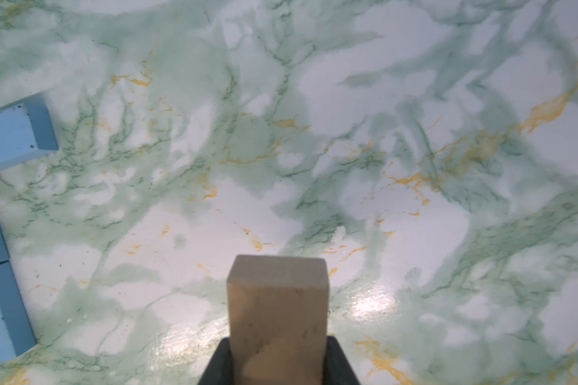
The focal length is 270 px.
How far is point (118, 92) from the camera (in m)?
0.17
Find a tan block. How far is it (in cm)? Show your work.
Location: (277, 288)
Edge pixels: (230, 344), (325, 349)
Size in the image = sqrt((325 - 230)**2 + (349 - 344)**2) = 95 px
True size ~ 2.7 cm
Distance from the camera = focal length * true size / size in the image = 270 * 2.7 / 95 = 7.7 cm
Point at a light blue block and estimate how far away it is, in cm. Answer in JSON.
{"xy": [10, 136], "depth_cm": 17.0}
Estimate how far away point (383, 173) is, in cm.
15.9
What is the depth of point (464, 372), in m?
0.16
